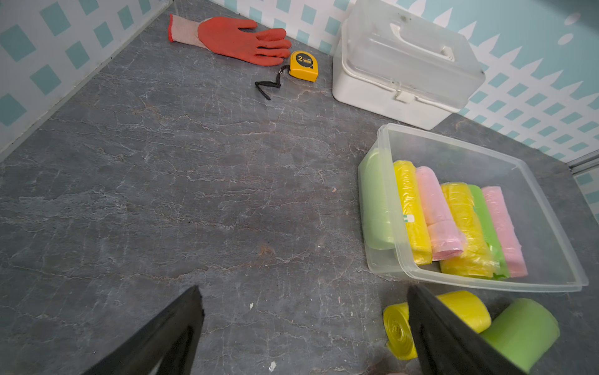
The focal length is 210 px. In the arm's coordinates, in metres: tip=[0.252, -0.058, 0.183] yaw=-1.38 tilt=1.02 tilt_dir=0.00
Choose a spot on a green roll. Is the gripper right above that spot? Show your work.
Green roll: pixel (523, 332)
Spot straight below the gripper: (258, 306)
Error right in the image ≈ 0.354 m
Error up in the image ≈ -0.030 m
Image right, in the arm's axes = (cos(yaw), sin(yaw)) = (cos(-1.38), sin(-1.38)) = (0.190, -0.982)
Image up, in the arm's axes = (-sin(yaw), cos(yaw)) = (0.982, 0.190)
Move = error right × image right + error up × image up = 0.354 × (0.190, -0.982) + (-0.030) × (0.982, 0.190) = (0.038, -0.353) m
Target = tip + move = (0.252, -0.058) + (0.038, -0.353) = (0.290, -0.411) m
Length of the move = √(0.038² + (-0.353)²) = 0.355 m
Lined up (within 0.02 m)? 0.355 ≥ 0.02, so no
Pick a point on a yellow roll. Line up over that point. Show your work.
Yellow roll: pixel (416, 228)
Spot straight below the gripper: (258, 306)
Error right in the image ≈ 0.204 m
Error up in the image ≈ 0.089 m
Image right, in the arm's axes = (cos(yaw), sin(yaw)) = (cos(-1.38), sin(-1.38)) = (0.190, -0.982)
Image up, in the arm's axes = (-sin(yaw), cos(yaw)) = (0.982, 0.190)
Move = error right × image right + error up × image up = 0.204 × (0.190, -0.982) + 0.089 × (0.982, 0.190) = (0.126, -0.183) m
Target = tip + move = (0.252, -0.058) + (0.126, -0.183) = (0.378, -0.241) m
Length of the move = √(0.126² + (-0.183)²) = 0.222 m
Lined up before moving (within 0.02 m)? 0.222 ≥ 0.02, so no
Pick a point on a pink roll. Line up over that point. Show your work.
Pink roll: pixel (491, 192)
Spot straight below the gripper: (258, 306)
Error right in the image ≈ 0.394 m
Error up in the image ≈ 0.169 m
Image right, in the arm's axes = (cos(yaw), sin(yaw)) = (cos(-1.38), sin(-1.38)) = (0.190, -0.982)
Image up, in the arm's axes = (-sin(yaw), cos(yaw)) = (0.982, 0.190)
Move = error right × image right + error up × image up = 0.394 × (0.190, -0.982) + 0.169 × (0.982, 0.190) = (0.241, -0.355) m
Target = tip + move = (0.252, -0.058) + (0.241, -0.355) = (0.493, -0.413) m
Length of the move = √(0.241² + (-0.355)²) = 0.429 m
Lined up before moving (within 0.02 m)? 0.429 ≥ 0.02, so no
